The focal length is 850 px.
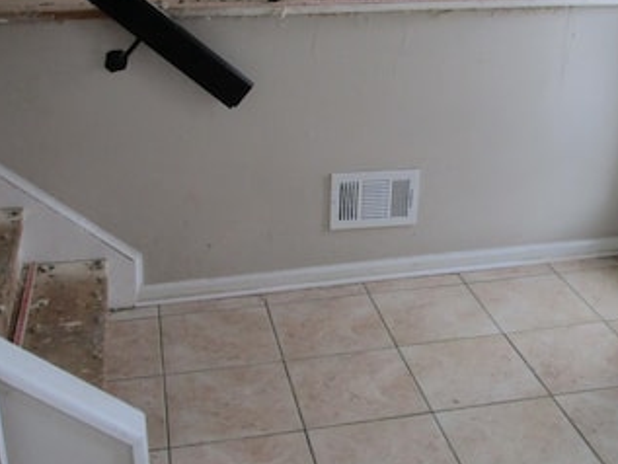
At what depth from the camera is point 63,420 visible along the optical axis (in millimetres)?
1778

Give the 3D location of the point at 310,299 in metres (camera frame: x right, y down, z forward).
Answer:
(0.01, 0.21, 2.70)

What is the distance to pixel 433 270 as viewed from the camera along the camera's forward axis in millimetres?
2845

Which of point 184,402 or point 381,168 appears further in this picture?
point 381,168

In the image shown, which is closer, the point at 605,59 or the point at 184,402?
the point at 184,402

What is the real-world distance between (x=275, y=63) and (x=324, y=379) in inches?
35.7

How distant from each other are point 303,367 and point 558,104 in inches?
47.1

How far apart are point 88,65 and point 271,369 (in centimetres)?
97

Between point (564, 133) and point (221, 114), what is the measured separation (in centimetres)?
114

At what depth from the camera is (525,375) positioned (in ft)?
7.58

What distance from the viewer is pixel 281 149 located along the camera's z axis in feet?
8.42

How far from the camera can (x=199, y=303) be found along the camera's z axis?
2.68m

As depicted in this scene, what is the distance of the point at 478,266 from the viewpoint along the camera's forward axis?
288cm

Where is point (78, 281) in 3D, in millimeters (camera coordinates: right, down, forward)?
(-653, 139, 2481)

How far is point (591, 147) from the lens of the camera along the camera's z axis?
9.17ft

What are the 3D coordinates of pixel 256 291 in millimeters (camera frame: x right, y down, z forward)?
(-165, 187, 2736)

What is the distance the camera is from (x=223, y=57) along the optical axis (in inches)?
94.6

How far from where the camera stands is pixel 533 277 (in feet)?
9.27

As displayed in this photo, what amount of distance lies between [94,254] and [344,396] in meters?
0.87

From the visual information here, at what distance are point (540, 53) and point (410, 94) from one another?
1.46 ft
